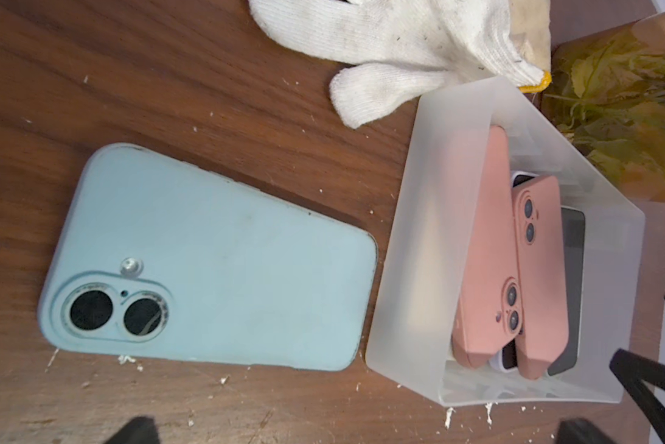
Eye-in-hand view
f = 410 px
End to end, the phone at pixel [199, 270] spans about 15.5 cm.
Between the storage box and the phone at pixel [199, 270], the more distant from the lens is the storage box.
